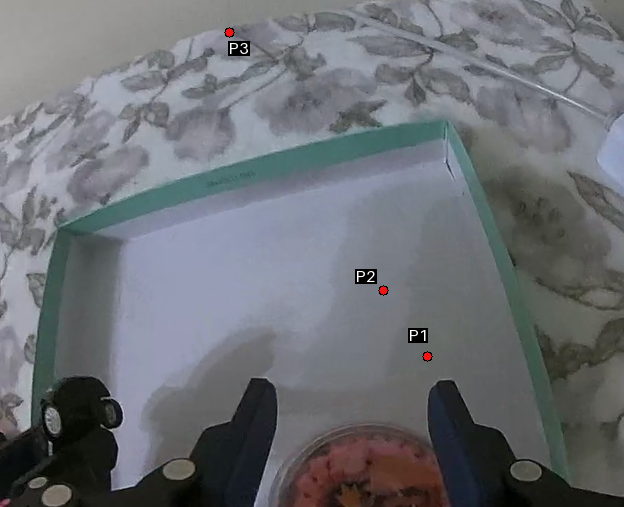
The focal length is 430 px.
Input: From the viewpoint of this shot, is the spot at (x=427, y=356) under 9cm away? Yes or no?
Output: No.
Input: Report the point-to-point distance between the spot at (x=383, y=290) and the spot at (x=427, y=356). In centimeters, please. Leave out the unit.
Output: 3.6
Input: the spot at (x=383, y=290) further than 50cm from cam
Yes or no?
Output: No.
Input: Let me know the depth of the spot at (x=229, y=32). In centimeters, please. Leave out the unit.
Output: 33.7
